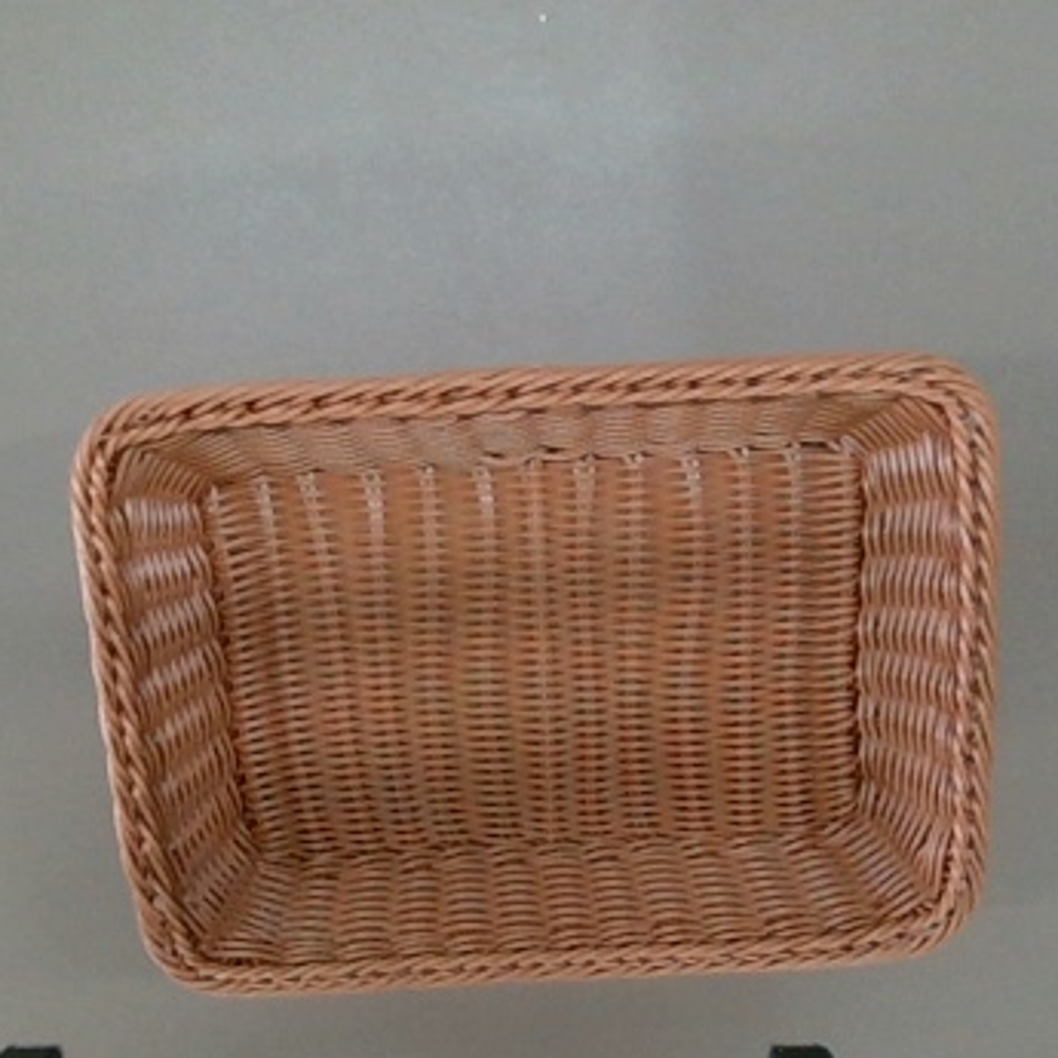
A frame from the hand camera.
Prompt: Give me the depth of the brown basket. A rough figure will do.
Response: 0.51 m

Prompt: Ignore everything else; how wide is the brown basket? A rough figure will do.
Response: 0.24 m

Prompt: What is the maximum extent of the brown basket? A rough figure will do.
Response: 0.34 m

